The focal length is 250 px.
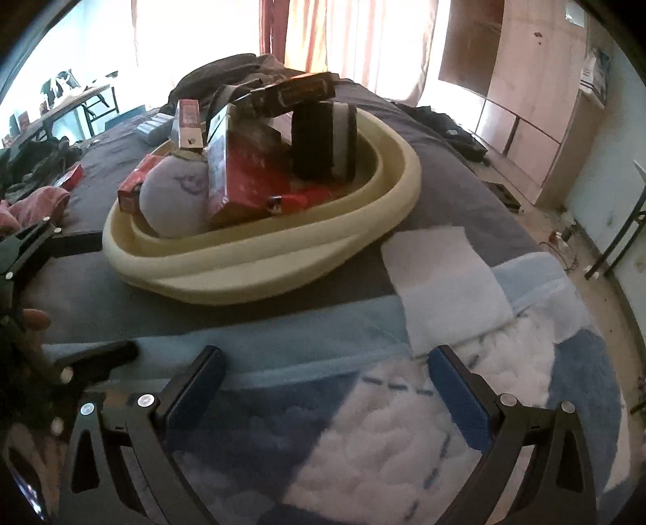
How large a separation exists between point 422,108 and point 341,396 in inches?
79.76

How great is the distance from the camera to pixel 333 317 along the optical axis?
12.6 cm

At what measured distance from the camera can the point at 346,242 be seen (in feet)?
0.403

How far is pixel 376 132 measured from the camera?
7.85 inches

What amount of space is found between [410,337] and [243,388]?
3.28 inches

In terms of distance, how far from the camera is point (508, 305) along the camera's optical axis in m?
0.120

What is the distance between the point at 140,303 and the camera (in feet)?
0.415

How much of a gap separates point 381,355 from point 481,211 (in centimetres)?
15.2

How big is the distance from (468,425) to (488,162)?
6.193 ft

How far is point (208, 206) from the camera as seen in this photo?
0.132 m

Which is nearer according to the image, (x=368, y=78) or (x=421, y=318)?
(x=421, y=318)

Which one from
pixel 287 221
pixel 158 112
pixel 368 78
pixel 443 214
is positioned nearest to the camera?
pixel 287 221

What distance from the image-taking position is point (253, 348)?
4.55 inches

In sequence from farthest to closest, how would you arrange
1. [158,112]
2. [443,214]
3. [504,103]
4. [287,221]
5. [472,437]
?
[504,103]
[158,112]
[443,214]
[287,221]
[472,437]

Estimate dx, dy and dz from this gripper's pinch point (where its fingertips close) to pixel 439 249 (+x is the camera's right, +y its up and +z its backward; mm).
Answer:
(73, 55, -22)

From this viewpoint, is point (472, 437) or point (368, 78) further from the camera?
point (368, 78)

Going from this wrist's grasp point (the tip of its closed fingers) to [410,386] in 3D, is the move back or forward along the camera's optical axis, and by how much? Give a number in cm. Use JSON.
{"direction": "back", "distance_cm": 2.7}

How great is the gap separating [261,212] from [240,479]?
0.449 feet

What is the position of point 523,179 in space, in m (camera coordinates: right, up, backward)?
(1.234, 0.613, -1.108)

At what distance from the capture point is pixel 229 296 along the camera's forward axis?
10.7 centimetres

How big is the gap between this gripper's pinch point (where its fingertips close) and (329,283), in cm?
3.5

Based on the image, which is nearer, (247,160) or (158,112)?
(247,160)

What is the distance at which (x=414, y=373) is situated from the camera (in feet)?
0.348

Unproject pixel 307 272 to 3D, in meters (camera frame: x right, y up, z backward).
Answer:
(-0.008, 0.002, -0.115)

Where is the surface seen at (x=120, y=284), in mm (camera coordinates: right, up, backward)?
(-143, -5, -133)

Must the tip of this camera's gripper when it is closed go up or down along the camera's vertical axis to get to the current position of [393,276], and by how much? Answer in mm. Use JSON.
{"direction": "up", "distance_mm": 37}

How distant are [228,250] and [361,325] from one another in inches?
2.88
